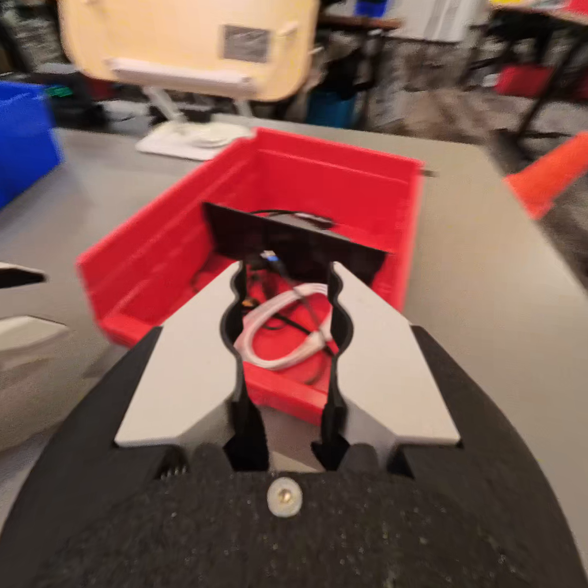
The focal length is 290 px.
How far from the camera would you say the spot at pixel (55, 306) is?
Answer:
293 mm
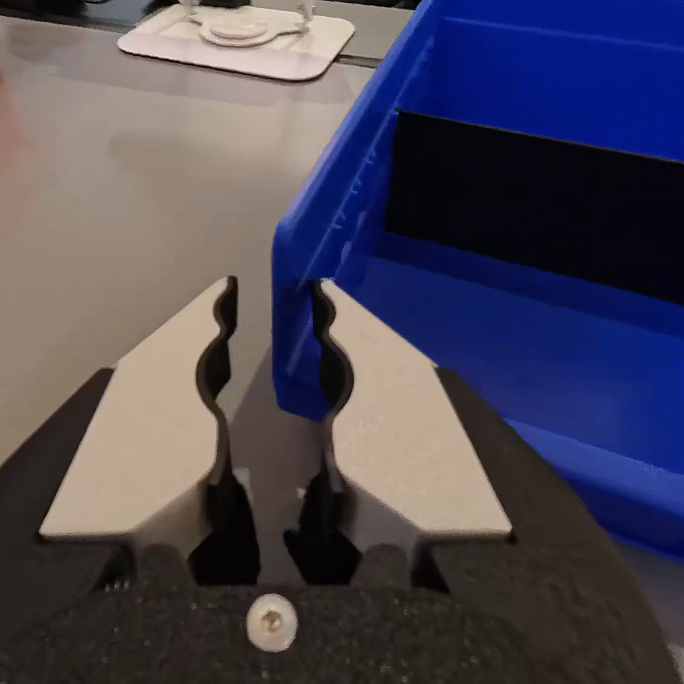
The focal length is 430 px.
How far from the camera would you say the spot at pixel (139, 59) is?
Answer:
402 mm
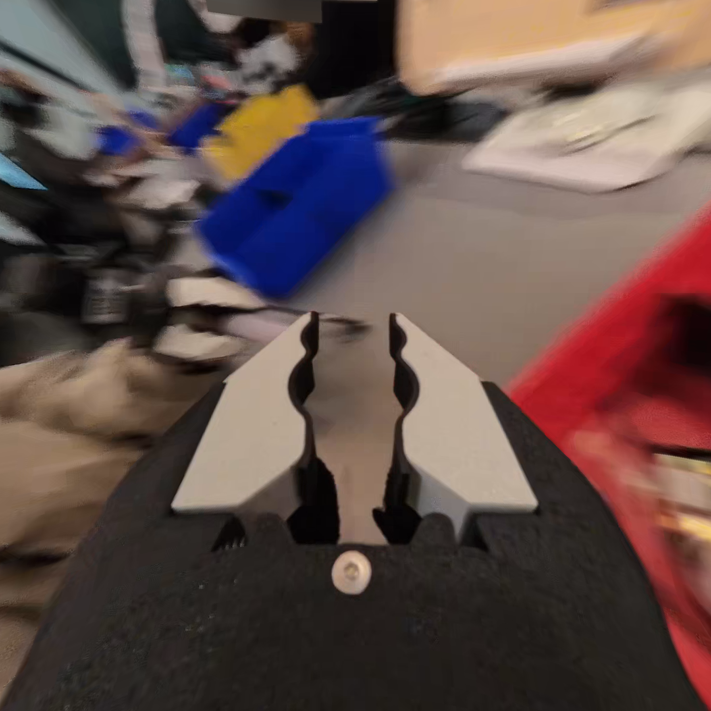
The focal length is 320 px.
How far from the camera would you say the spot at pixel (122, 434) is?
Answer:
376 mm
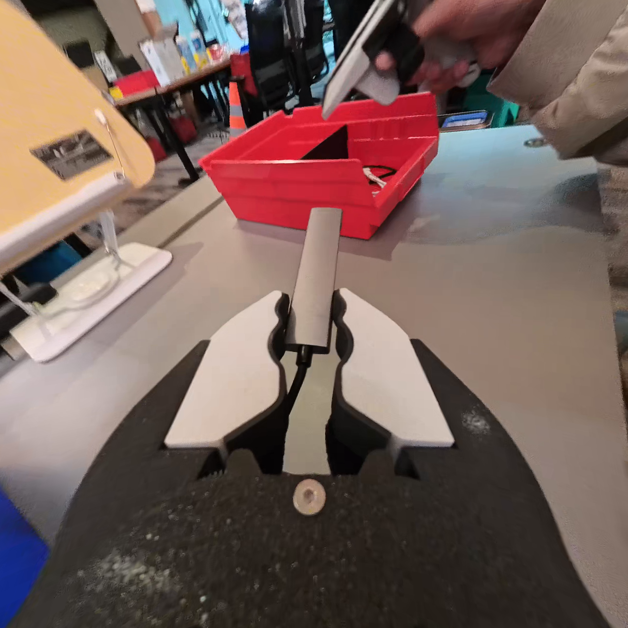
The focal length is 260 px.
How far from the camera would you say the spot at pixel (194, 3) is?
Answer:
4528 mm
